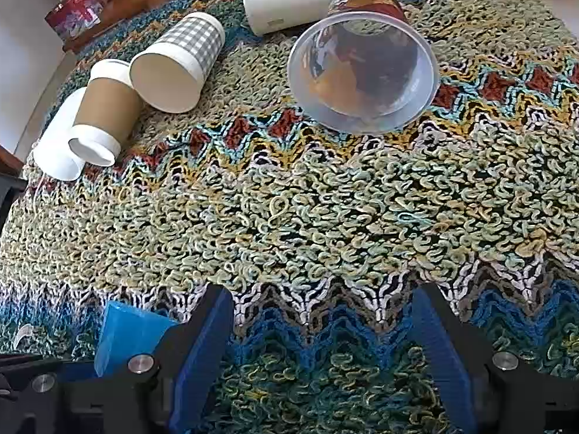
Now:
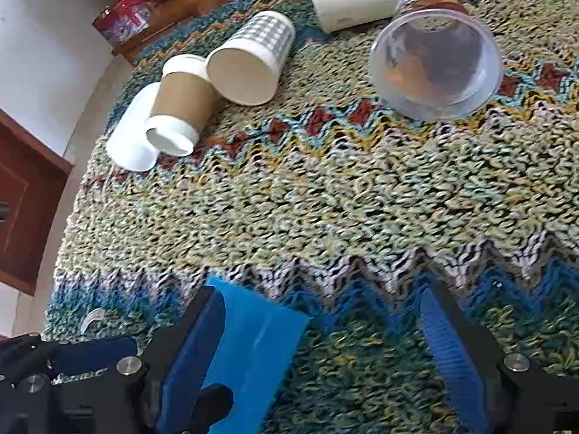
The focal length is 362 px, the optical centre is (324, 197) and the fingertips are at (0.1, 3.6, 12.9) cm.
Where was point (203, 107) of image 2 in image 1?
[127, 114]
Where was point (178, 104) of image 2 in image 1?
[100, 112]
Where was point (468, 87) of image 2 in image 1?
[401, 97]
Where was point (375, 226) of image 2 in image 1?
[289, 252]
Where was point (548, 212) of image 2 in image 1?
[483, 239]
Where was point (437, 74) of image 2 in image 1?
[368, 82]
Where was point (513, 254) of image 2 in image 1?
[440, 286]
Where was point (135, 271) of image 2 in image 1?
[60, 287]
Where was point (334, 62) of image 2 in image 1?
[263, 67]
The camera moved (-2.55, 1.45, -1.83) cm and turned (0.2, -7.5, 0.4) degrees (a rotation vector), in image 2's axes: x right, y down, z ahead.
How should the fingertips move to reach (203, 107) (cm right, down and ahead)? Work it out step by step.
Same point in image 1: (127, 114)
Lens distortion: too large to triangulate
Depth ≈ 32.9 cm
Right of the camera ≈ -11.7 cm
Down from the camera ≈ -8.7 cm
Offset = (right, down, depth) - fingertips = (-11.7, -8.7, 32.9) - (0.1, 3.6, 12.9) = (-11.8, -12.3, 20.0) cm
Between the fingers? no
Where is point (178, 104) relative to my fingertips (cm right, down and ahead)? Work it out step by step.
Same point in image 1: (100, 112)
Lens distortion: too large to triangulate
Depth ≈ 31.1 cm
Right of the camera ≈ -13.7 cm
Down from the camera ≈ -8.7 cm
Offset = (right, down, depth) - fingertips = (-13.7, -8.7, 31.1) - (0.1, 3.6, 12.9) = (-13.8, -12.3, 18.2) cm
Between the fingers? no
